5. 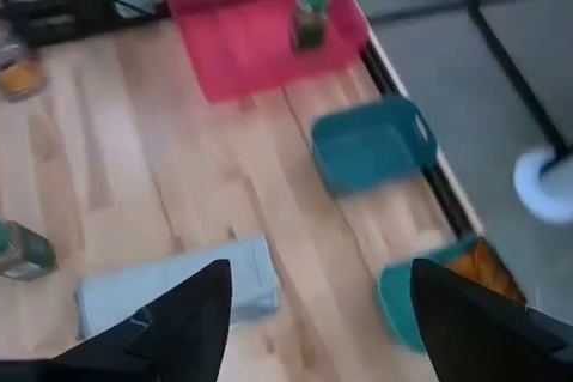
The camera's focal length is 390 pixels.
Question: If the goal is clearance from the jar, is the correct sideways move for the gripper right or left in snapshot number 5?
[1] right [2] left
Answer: 1

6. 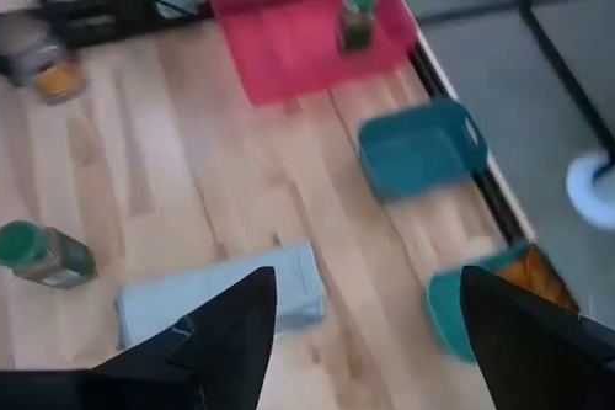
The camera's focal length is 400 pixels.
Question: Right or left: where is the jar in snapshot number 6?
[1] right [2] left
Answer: 2

